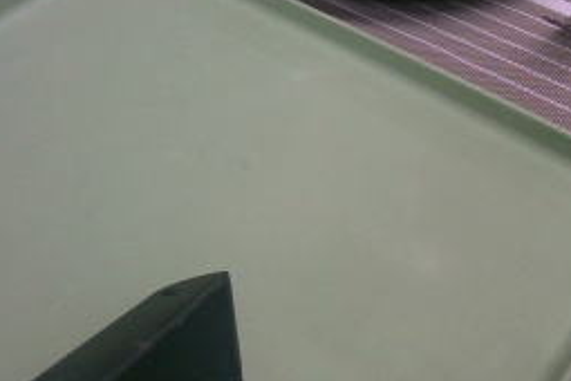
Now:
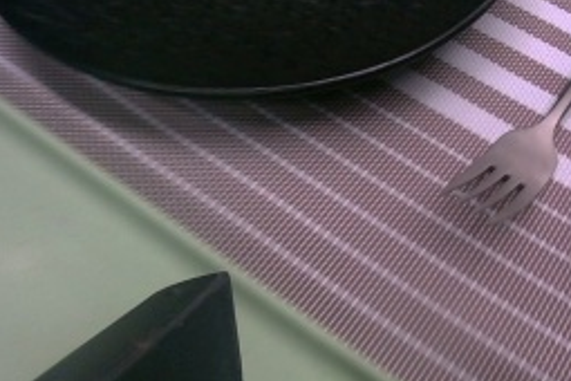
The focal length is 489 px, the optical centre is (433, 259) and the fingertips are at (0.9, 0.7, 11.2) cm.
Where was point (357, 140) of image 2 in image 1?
[480, 16]
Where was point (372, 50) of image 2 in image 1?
out of view
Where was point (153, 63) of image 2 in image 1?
out of view
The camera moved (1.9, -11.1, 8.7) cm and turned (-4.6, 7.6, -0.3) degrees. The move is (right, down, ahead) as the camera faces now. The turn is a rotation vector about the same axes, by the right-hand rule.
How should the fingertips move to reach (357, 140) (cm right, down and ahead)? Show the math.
Same point in image 1: (480, 16)
Lens distortion: small
Without the rotation = (480, 16) rotated by (4.6, -7.6, 0.3) degrees = (417, -34)
Shift in y = -34 - 140 = -174 px
Pixels from centre = -34 - 259 = -293 px
Depth = (focal length · move down - pixels from centre · move ahead) / shift = (489 · (-11.1) - (-293) · 8.7) / (-174) = (-5427.9 - (-2549.1)) / (-174) = -2878.8 / (-174) = 16.5 cm
Right of the camera = (x - centre x) · depth / focal length = (357 - 433) · 16.5 / 489 = -2.6 cm
Down from the camera = (y - centre y) · depth / focal length = (140 - 259) · 16.5 / 489 = -4.0 cm
From the fingertips = (right, down, depth) - fingertips = (-2.6, -4.0, 16.5) - (0.9, 0.7, 11.2) = (-3.5, -4.7, 5.3) cm
If I closed now, would that point be between the fingertips? no
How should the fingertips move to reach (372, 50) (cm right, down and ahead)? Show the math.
Same point in image 1: out of view, so can't triangulate
Estimated depth ≈ 16.3 cm
Right of the camera = (x - centre x) · depth / focal length = (372 - 433) · 16.3 / 489 = -2.0 cm
Down from the camera = (y - centre y) · depth / focal length = (50 - 259) · 16.3 / 489 = -7.0 cm
From the fingertips = (right, down, depth) - fingertips = (-2.0, -7.0, 16.3) - (0.9, 0.7, 11.2) = (-2.9, -7.7, 5.1) cm
If I closed now, would that point be between the fingertips? no
